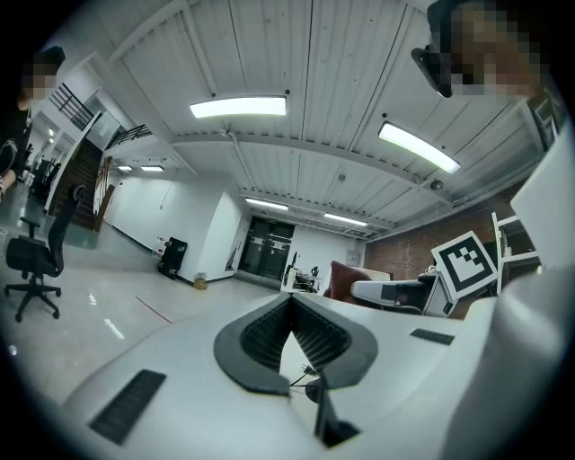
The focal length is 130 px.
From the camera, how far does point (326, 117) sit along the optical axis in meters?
1.403

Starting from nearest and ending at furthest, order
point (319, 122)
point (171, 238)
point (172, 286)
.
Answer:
point (319, 122) → point (172, 286) → point (171, 238)

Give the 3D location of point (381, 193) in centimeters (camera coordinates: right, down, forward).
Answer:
(200.6, -75.7, 253.1)

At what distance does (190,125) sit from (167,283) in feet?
9.961

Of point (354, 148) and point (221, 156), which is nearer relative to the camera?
point (354, 148)

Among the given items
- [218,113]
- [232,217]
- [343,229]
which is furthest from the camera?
[343,229]

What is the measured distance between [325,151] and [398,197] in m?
1.991

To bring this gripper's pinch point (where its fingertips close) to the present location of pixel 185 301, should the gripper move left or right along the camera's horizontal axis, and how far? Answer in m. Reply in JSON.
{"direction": "left", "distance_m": 1.714}

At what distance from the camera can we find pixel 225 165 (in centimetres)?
281.5

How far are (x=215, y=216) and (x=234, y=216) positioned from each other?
937 mm

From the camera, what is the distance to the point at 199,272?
2.642 meters

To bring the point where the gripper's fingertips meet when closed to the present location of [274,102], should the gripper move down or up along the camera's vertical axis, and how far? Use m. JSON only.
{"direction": "up", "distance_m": 1.264}

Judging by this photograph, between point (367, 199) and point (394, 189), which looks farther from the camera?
point (367, 199)

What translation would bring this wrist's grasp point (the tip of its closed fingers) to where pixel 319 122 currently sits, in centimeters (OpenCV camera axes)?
(40.8, -145.8, 139.0)

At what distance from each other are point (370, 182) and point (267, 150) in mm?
2056

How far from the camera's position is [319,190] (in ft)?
10.175

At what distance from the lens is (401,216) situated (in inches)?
120.37

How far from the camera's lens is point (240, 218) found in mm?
4220

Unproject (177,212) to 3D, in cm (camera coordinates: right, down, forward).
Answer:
(-278.4, -41.2, 286.0)

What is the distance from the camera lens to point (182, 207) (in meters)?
2.894

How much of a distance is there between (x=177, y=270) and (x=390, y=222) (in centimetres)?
574.3

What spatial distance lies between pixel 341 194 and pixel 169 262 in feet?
14.085

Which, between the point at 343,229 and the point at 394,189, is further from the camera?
the point at 343,229

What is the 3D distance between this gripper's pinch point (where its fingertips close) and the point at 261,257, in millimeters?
4840

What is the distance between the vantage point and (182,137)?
1956mm

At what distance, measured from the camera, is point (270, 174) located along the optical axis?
9.522 ft

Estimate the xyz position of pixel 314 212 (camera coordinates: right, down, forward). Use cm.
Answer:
(88.3, -53.5, 436.4)
